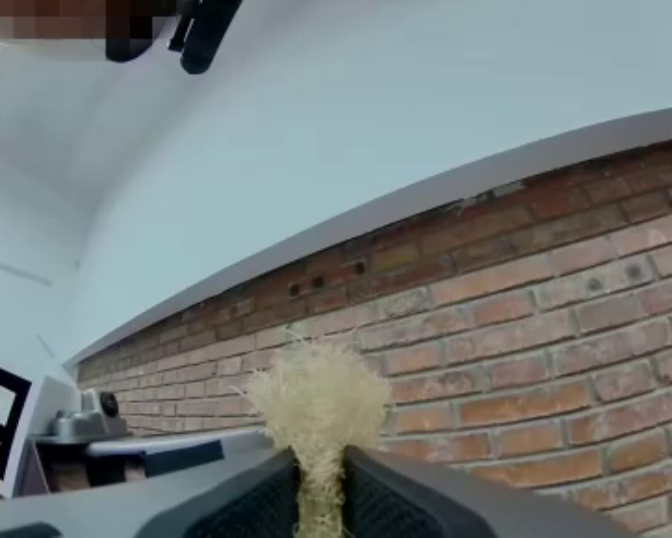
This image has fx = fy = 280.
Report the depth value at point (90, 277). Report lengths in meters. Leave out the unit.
1.596
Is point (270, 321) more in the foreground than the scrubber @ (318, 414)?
No.
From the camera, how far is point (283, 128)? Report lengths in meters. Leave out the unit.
0.834
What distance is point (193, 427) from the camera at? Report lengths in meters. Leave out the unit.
0.754
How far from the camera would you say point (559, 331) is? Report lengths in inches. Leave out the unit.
16.4
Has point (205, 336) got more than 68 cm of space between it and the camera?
Yes.
